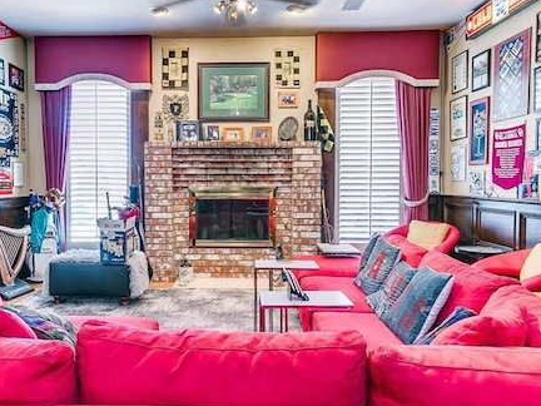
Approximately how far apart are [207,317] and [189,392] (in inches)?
106

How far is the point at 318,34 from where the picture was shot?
5225mm

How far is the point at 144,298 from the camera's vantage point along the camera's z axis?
4321mm

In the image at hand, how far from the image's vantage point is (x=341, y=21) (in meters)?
4.92

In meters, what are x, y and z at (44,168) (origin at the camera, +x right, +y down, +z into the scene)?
(-2.95, -0.45, 5.18)

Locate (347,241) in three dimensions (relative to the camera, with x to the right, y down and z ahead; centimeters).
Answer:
(96, 48, 555)

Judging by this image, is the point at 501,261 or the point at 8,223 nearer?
the point at 501,261

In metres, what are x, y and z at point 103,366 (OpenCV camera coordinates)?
(-0.48, 0.47, 1.16)

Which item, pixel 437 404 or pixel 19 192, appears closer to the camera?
pixel 437 404

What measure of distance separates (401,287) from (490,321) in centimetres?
127

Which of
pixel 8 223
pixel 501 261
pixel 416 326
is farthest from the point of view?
pixel 8 223

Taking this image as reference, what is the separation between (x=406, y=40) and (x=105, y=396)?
530 centimetres

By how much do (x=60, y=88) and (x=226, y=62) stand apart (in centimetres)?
211

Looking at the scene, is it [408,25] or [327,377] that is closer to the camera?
[327,377]

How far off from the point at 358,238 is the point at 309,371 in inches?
177

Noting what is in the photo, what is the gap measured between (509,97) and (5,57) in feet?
17.8

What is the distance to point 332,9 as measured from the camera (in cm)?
453

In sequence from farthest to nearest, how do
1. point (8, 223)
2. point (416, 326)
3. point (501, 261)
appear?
point (8, 223) → point (501, 261) → point (416, 326)

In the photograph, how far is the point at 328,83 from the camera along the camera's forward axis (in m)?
5.25

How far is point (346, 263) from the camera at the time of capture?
3.93m

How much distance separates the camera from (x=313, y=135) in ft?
17.2

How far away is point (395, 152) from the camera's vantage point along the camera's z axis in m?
5.50

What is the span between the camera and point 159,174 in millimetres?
5048
